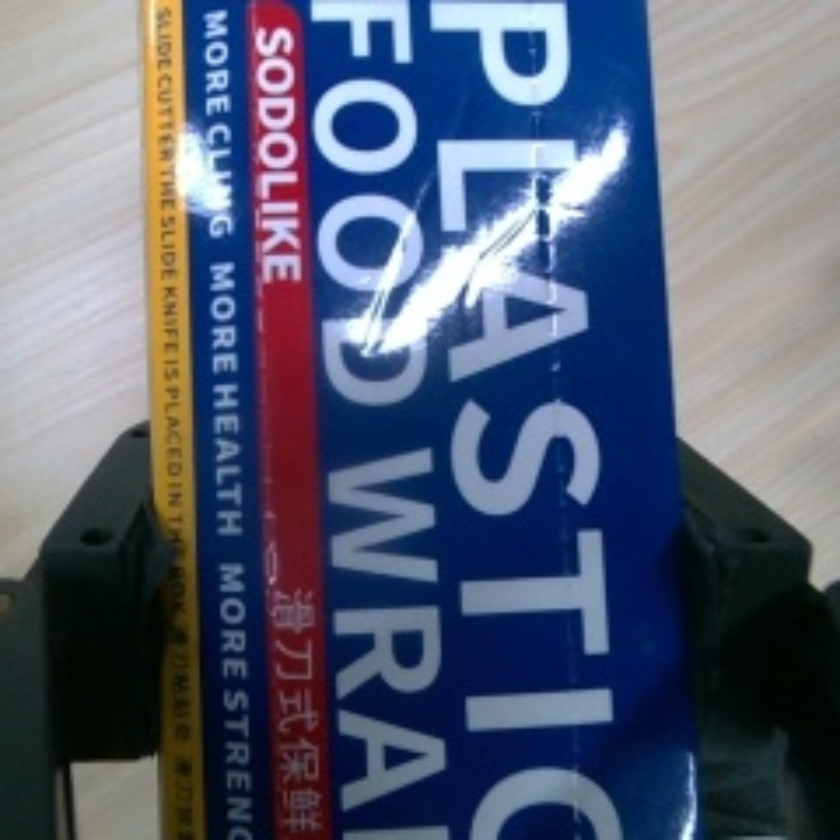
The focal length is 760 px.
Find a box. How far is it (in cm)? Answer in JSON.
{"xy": [414, 393], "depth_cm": 8.0}
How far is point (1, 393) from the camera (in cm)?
27.7
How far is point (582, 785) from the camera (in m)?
0.078
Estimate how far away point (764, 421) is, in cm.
34.5
